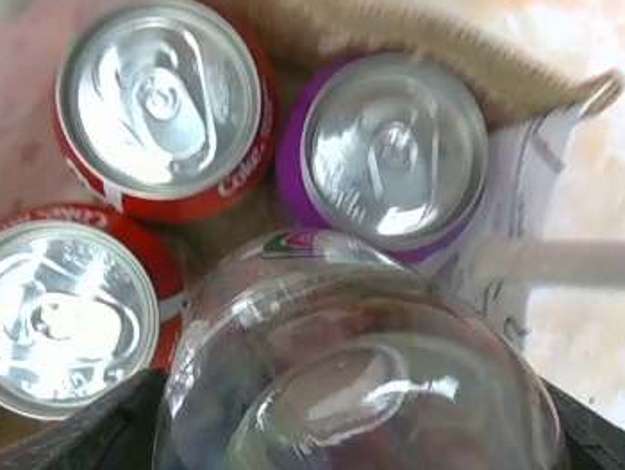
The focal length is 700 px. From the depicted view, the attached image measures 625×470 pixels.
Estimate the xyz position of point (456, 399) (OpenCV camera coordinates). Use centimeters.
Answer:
(1.9, 2.1, 8.8)

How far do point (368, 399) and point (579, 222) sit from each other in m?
0.268

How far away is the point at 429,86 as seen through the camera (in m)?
0.195

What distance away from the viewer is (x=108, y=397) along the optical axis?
0.122 meters

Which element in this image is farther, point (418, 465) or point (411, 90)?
point (411, 90)

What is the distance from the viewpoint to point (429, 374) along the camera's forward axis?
89 mm

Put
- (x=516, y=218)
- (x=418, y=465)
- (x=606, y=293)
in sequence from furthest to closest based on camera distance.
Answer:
1. (x=606, y=293)
2. (x=516, y=218)
3. (x=418, y=465)

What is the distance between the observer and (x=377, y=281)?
10.5cm

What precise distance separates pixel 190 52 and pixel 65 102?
3.6 centimetres

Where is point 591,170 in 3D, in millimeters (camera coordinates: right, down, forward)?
(132, -30, 325)

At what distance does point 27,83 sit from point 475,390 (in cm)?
18.4

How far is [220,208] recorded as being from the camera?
8.09 inches

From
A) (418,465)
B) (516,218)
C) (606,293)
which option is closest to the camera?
(418,465)

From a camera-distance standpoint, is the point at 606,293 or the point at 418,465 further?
the point at 606,293

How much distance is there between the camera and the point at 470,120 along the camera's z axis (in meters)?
0.198

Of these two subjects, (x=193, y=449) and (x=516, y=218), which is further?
(x=516, y=218)

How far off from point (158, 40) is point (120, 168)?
0.036 meters

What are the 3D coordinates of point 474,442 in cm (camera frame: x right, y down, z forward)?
(2.1, 2.6, 8.6)

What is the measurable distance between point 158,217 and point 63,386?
53mm

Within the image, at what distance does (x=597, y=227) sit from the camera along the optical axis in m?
0.325

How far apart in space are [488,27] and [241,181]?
17.5 centimetres

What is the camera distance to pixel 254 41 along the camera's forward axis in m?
0.201

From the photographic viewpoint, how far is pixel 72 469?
9.5 centimetres
